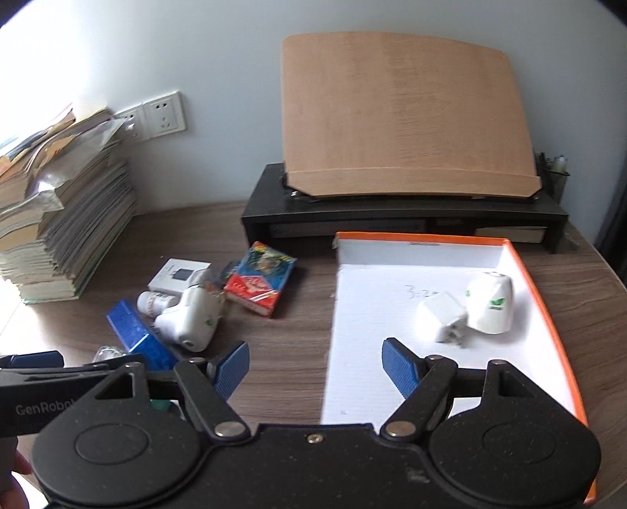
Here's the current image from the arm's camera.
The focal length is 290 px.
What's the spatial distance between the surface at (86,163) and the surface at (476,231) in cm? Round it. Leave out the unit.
61

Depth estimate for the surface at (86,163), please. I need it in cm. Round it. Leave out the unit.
33

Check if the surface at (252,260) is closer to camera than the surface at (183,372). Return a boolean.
false

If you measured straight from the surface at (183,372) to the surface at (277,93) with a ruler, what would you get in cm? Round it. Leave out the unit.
50

